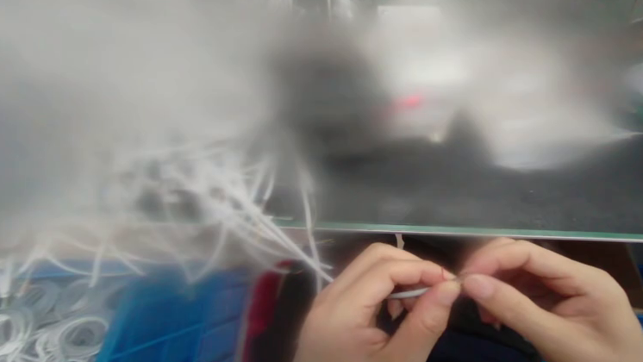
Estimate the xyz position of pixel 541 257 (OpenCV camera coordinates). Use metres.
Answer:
(0.130, 0.062, 0.137)

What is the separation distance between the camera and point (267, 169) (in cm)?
31.3

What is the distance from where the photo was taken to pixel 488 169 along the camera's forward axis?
278 millimetres

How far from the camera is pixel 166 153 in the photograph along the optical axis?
0.323m

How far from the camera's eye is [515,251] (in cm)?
14.5

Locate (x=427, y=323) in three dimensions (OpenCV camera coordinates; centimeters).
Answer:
(5.7, 10.3, 14.3)

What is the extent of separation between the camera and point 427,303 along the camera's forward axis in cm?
14.9

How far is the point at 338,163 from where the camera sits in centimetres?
30.4

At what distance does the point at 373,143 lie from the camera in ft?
1.002

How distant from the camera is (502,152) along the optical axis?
0.282 m

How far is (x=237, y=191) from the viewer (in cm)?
30.4
